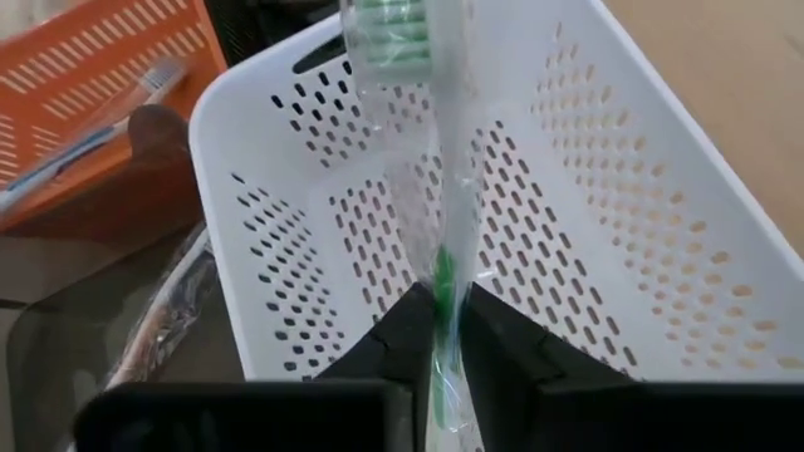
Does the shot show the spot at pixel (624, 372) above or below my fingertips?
below
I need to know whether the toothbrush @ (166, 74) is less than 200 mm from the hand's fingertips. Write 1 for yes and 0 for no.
0
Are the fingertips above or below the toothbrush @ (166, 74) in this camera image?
below
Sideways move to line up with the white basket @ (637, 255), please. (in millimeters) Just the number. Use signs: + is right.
85
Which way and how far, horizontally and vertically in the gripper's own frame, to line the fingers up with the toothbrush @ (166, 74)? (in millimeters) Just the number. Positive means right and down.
(-158, -57)
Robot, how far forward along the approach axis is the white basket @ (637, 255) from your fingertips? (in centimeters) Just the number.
5.6
